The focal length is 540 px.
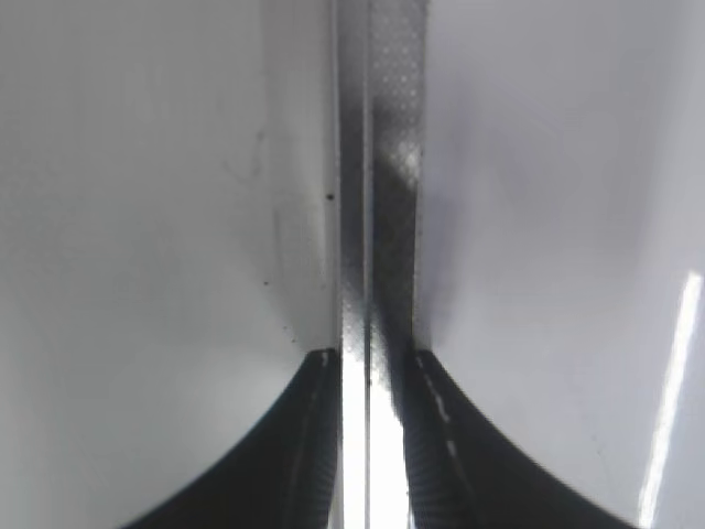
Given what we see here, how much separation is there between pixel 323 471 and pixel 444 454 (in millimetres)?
23

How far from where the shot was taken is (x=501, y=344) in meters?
0.129

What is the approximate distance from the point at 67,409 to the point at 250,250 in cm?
5.9

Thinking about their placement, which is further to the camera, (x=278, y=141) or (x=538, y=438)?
(x=538, y=438)

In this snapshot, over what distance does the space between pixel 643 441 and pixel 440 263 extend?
0.255 ft

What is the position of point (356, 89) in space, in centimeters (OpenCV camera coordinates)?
(0.1, -2.9, 10.0)

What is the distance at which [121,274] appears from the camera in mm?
118

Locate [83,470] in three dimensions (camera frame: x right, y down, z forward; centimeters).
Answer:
(-6.6, 5.5, 13.5)

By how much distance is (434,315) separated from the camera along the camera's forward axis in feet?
0.407

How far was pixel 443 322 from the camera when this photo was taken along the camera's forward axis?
0.125 meters

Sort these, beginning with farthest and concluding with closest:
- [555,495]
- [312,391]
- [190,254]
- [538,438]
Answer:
[538,438] → [190,254] → [312,391] → [555,495]

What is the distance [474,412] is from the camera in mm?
89

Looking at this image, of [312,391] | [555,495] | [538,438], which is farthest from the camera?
[538,438]

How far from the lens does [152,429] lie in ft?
0.433

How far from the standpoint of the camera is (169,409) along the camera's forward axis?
13.0 centimetres

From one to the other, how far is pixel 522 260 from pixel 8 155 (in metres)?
0.109

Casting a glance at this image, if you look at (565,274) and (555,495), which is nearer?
(555,495)

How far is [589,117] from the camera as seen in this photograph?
0.366 feet

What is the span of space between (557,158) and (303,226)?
5.5 centimetres

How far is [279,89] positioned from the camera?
107 millimetres

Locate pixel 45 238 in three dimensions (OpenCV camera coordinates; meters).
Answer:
(-0.064, -0.002, 0.115)

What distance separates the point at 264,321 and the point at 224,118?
4.6cm

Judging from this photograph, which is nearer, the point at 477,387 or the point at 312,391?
the point at 312,391
